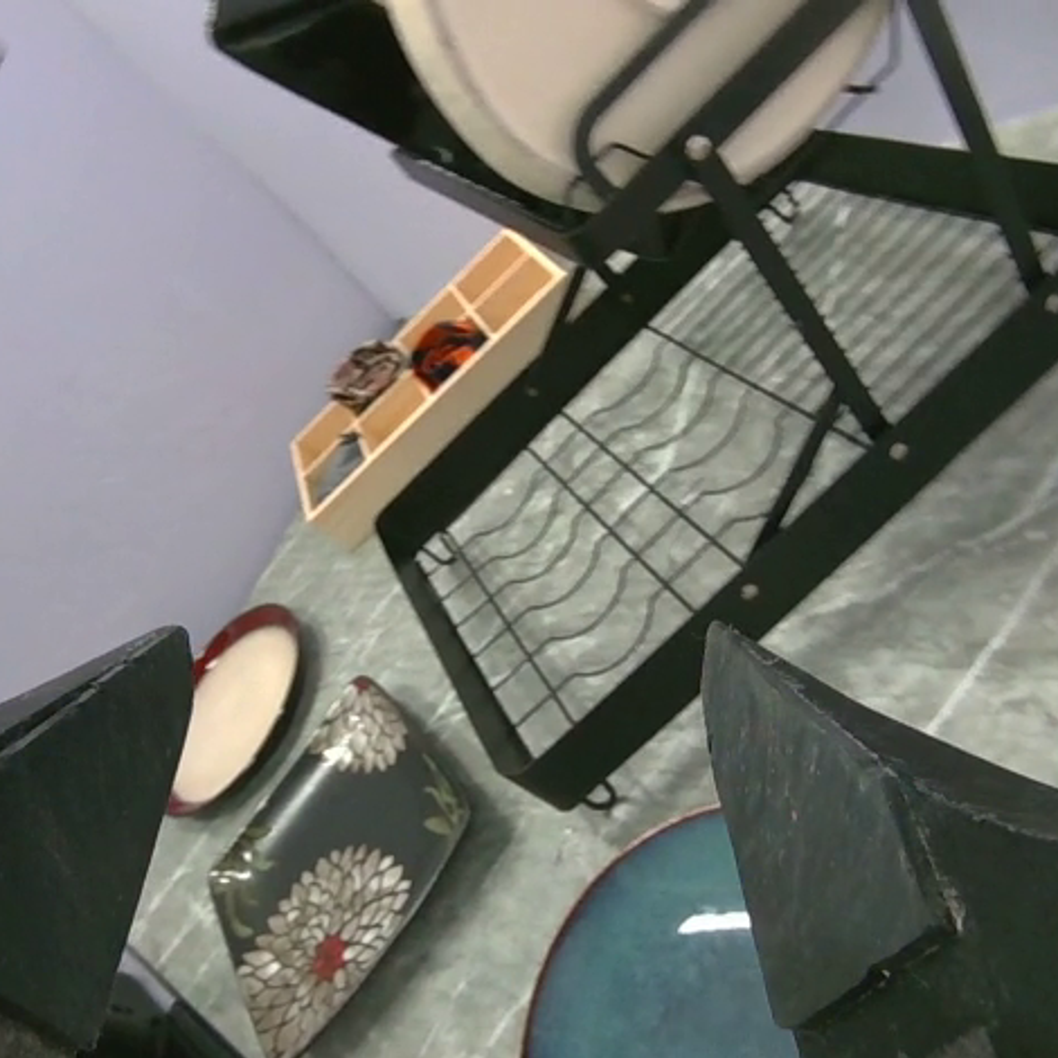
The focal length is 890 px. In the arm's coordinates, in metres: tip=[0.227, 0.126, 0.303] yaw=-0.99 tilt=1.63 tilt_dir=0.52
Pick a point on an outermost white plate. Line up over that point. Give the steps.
Outermost white plate: pixel (509, 68)
Where the gripper would land: (1017, 1041)
Error right in the image ≈ 0.026 m (as if seen from straight overhead; perspective puts the point's pixel left of the landing spot)
Error up in the image ≈ 0.225 m
Image right, in the arm's axes = (cos(yaw), sin(yaw)) = (cos(-0.99), sin(-0.99)) = (0.549, -0.836)
Image up, in the arm's axes = (-sin(yaw), cos(yaw)) = (0.836, 0.549)
Move = error right · image right + error up · image up = 0.026 · (0.549, -0.836) + 0.225 · (0.836, 0.549) = (0.202, 0.102) m
New position = tip + move = (0.227, 0.126) + (0.202, 0.102) = (0.429, 0.228) m
Distance to move = √(0.202² + 0.102²) = 0.226 m
Lined up already (within 0.02 m)? 0.226 ≥ 0.02, so no
